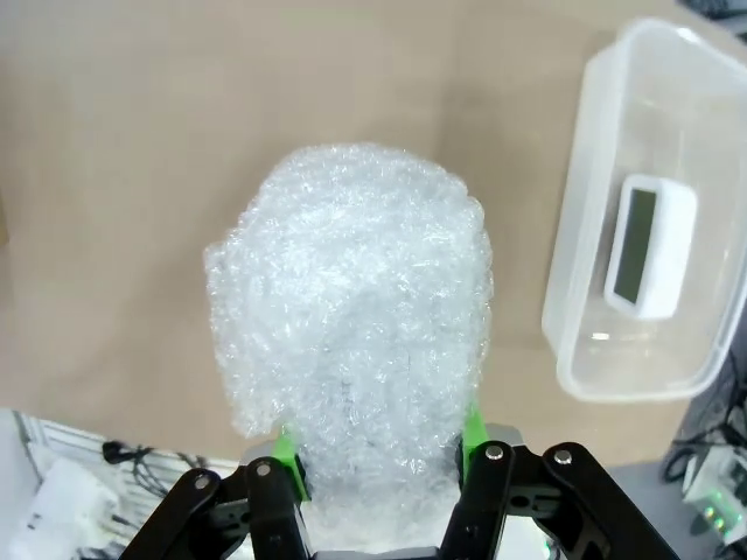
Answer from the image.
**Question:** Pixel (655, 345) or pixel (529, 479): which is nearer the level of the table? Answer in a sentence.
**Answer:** It's pixel (655, 345).

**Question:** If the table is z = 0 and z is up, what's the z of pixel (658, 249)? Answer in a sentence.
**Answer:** Its height is 7.0cm.

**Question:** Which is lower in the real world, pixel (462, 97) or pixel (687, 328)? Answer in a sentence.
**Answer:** It's pixel (462, 97).

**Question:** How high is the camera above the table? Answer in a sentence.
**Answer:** The camera is at 37.8cm.

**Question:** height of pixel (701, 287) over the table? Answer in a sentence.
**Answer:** Its height is 5.3cm.

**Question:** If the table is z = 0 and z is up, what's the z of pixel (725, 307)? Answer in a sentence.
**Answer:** Its height is 9.3cm.

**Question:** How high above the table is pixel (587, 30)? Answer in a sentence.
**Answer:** It's 0.0cm up.

